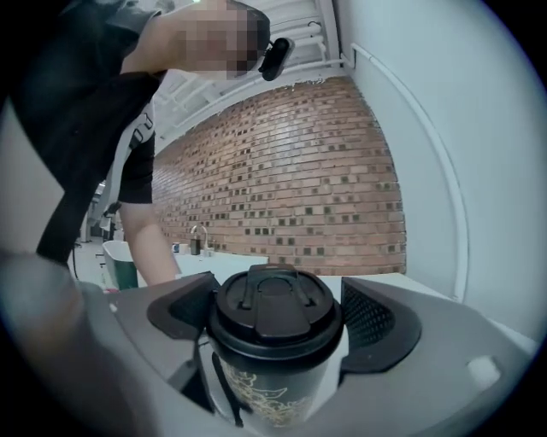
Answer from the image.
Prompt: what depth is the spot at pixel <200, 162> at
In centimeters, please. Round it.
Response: It's roughly 122cm from the lens.

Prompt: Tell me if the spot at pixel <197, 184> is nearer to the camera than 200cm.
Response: yes

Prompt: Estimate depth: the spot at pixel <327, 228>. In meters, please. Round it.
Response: Roughly 0.71m from the viewpoint.

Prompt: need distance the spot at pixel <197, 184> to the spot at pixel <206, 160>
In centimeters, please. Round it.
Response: Close to 27cm.

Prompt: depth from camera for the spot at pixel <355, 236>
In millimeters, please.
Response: About 647mm.

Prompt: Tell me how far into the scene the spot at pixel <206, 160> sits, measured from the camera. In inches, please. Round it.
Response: 47in.

